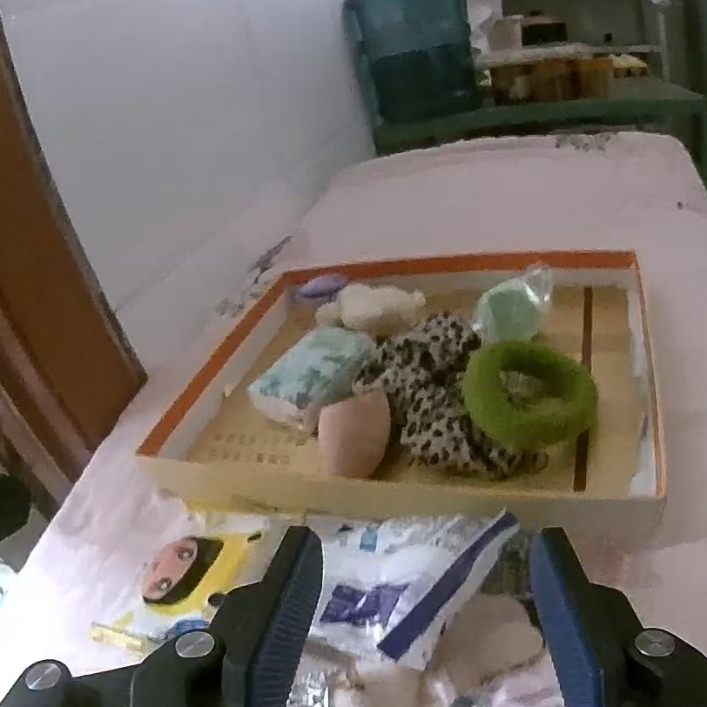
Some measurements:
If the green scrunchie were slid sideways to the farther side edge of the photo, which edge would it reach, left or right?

left

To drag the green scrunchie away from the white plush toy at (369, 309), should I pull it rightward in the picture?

yes

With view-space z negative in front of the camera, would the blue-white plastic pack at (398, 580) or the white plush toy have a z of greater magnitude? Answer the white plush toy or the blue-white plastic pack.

the white plush toy

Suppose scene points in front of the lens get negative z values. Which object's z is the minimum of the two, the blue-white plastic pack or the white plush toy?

the white plush toy

